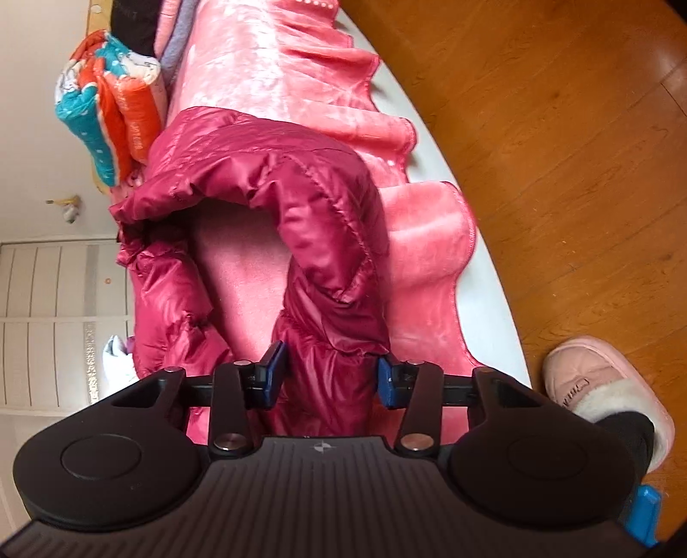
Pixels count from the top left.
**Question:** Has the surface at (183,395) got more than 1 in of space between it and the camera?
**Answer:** yep

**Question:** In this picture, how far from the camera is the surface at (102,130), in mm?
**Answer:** Maybe 830 mm.

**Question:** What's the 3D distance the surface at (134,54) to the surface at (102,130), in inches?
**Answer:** I'd say 11.7 in.

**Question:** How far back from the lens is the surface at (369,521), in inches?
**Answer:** 1.6 in.

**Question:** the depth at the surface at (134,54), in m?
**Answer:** Roughly 0.733 m from the viewpoint.

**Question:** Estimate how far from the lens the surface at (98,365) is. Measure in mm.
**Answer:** Close to 2035 mm.

